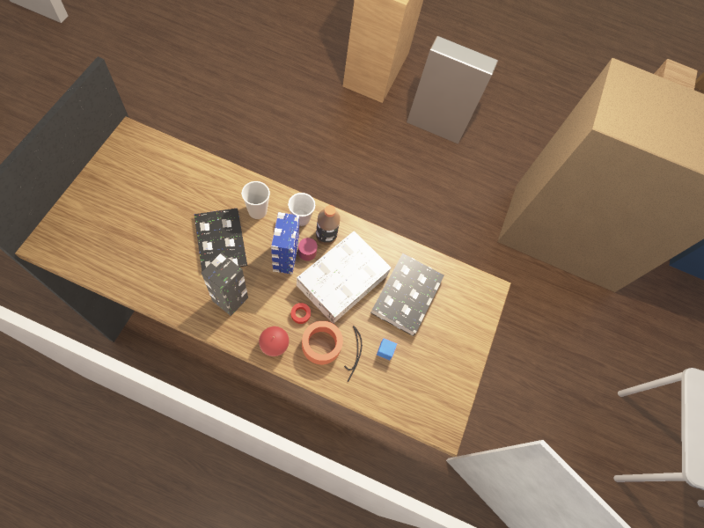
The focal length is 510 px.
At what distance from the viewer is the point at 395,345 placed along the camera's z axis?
139.5cm

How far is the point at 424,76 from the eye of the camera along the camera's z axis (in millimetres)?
2568

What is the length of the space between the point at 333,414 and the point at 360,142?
1.45 metres

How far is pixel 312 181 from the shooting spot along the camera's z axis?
2.68 meters

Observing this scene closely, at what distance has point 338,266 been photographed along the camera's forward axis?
1.45m

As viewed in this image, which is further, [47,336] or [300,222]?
[300,222]

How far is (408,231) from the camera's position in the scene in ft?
8.62

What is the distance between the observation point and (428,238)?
8.600 ft

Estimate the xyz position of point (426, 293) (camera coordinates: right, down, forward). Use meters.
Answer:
(0.213, 0.085, 1.475)

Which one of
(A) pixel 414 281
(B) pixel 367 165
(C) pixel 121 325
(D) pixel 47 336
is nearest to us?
(D) pixel 47 336

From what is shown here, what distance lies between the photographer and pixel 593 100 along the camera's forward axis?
197.9 centimetres

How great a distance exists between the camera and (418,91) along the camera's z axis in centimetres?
266.8

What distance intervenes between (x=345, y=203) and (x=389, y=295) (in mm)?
1262

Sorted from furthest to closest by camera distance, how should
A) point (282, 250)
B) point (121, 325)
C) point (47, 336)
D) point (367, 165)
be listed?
point (367, 165) > point (121, 325) > point (282, 250) > point (47, 336)

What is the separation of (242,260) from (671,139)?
1.57m

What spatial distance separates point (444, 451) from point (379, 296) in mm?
444

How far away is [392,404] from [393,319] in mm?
230

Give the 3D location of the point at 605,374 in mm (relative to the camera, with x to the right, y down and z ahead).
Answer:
(1199, 523, 2436)

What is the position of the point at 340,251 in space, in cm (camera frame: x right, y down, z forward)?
(-3.4, -3.6, 146.4)

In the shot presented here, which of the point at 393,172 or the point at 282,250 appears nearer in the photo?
the point at 282,250

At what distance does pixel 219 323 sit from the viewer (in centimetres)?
140.5

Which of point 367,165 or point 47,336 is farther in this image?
point 367,165

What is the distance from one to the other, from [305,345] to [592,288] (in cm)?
184.3
